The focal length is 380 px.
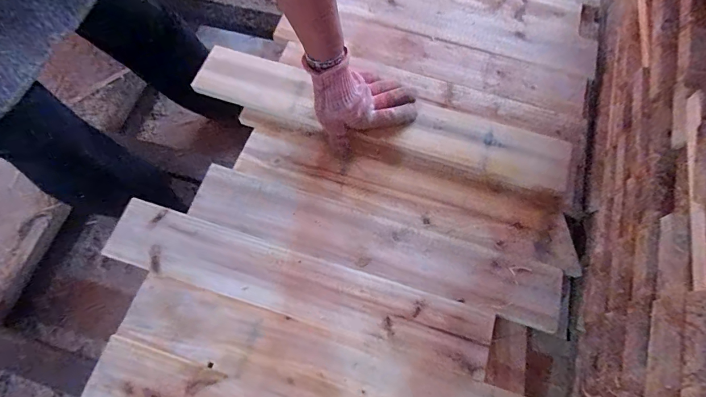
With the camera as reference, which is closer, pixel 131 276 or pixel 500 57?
pixel 500 57

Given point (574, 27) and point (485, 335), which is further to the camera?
point (574, 27)

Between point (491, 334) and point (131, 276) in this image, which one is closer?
point (491, 334)

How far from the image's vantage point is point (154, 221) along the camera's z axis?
50.7 centimetres

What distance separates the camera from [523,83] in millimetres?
605

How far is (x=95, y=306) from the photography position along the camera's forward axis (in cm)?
85.2

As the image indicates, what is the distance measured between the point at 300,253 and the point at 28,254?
77.8 centimetres

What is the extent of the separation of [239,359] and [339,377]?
11.9 centimetres

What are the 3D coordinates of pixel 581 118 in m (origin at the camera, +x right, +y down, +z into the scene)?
(0.353, -0.123, 0.586)

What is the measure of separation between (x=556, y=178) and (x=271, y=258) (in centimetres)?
41.4

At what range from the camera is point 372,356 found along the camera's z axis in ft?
1.473

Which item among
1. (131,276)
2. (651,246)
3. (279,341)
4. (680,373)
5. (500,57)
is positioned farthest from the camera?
(131,276)

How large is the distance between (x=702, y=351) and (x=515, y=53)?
498 millimetres

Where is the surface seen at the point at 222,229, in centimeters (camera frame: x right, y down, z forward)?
(-17.3, 4.1, 50.3)

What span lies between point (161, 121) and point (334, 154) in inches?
28.15

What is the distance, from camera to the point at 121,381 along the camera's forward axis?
43.2cm

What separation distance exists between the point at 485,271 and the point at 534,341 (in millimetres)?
109

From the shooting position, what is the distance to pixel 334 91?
1.559 ft

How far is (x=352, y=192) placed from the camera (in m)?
0.526

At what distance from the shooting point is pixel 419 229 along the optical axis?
1.674 feet

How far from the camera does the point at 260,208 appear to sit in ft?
1.705

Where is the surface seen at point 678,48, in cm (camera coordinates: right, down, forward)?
(37.9, -17.5, 44.1)

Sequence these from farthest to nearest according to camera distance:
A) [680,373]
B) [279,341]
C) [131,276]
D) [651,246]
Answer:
1. [131,276]
2. [279,341]
3. [651,246]
4. [680,373]
